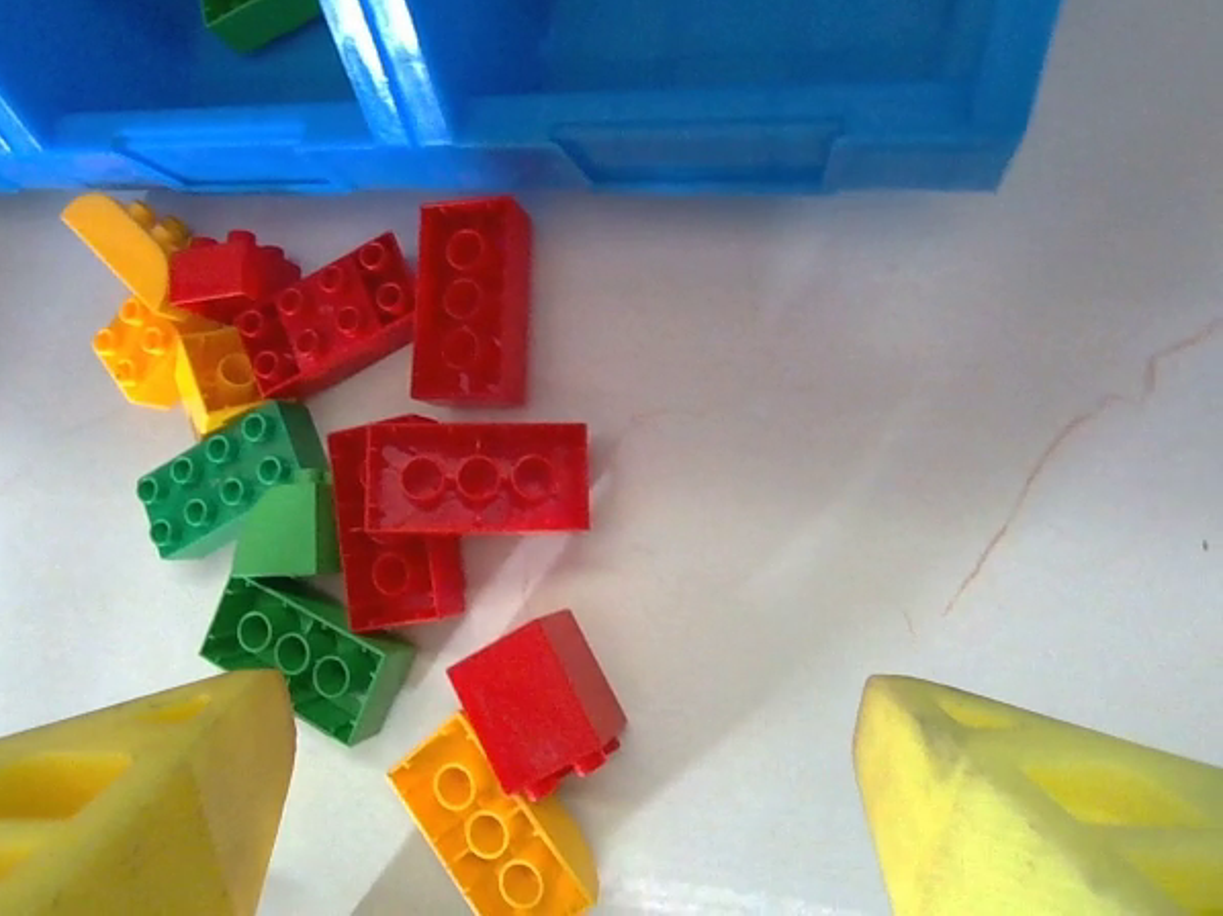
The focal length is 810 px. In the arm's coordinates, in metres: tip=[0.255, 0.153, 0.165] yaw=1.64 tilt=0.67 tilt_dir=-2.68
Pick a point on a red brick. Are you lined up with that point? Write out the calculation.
Red brick: pixel (538, 702)
Where the gripper would land, going straight down: (721, 612)
Gap right in the picture ≈ -0.047 m
Gap up in the picture ≈ -0.023 m
Picture right, in the arm's axes = (cos(yaw), sin(yaw)) = (cos(1.64), sin(1.64)) = (-0.069, 0.998)
Picture up, in the arm's axes = (-sin(yaw), cos(yaw)) = (-0.998, -0.069)
Move = gap right × picture right + gap up × picture up = -0.047 × (-0.069, 0.998) + (-0.023) × (-0.998, -0.069) = (0.026, -0.045) m
Goal = tip + move = (0.255, 0.153) + (0.026, -0.045) = (0.281, 0.108) m
Length of the move = √(0.026² + (-0.045)²) = 0.052 m
Lined up (within 0.02 m)? 0.052 ≥ 0.02, so no
